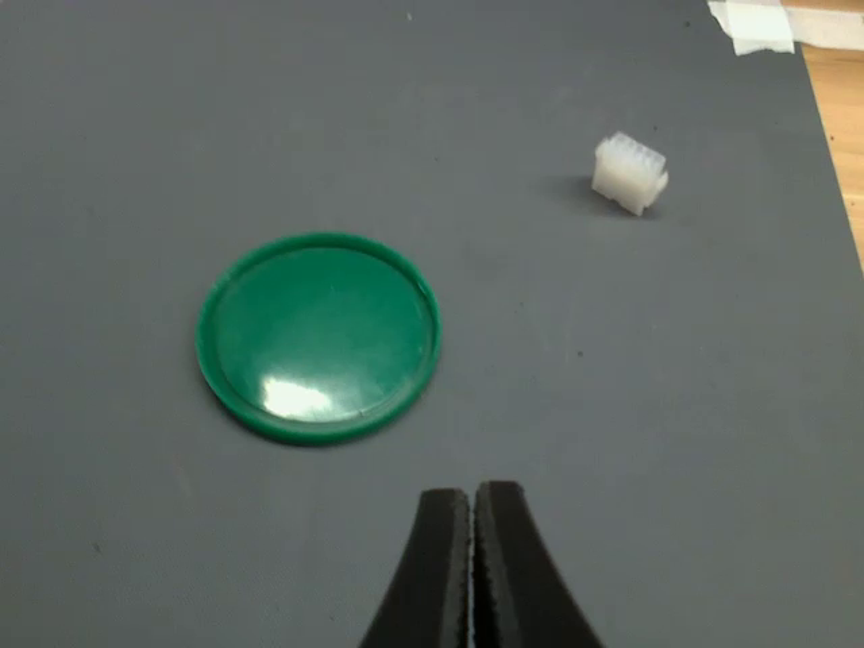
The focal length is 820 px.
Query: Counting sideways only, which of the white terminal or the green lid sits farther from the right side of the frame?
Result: the green lid
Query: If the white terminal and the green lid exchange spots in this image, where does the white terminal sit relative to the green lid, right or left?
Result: left
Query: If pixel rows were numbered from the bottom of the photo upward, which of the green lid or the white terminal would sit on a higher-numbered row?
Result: the white terminal
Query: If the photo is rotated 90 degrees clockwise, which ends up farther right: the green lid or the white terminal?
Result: the white terminal
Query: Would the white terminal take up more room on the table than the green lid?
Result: no
